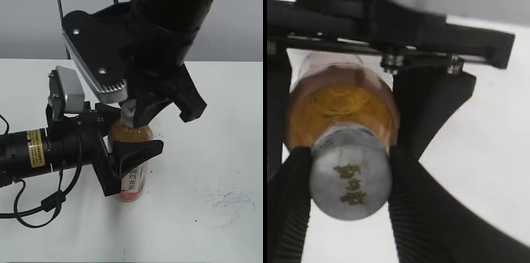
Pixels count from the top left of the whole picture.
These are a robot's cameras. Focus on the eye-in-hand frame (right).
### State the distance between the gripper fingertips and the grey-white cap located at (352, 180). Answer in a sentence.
The gap is 0.014 metres.

